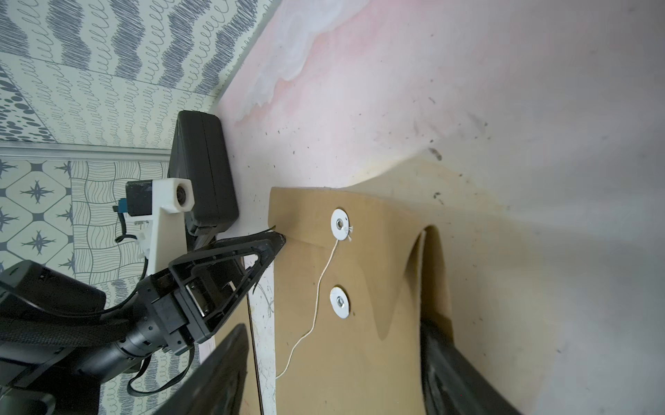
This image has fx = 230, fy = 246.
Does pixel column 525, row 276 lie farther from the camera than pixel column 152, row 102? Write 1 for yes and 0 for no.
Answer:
0
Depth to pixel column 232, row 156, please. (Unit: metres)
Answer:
Roughly 0.379 m
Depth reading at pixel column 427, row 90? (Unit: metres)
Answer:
Roughly 0.132 m
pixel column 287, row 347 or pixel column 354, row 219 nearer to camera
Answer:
Pixel column 354, row 219
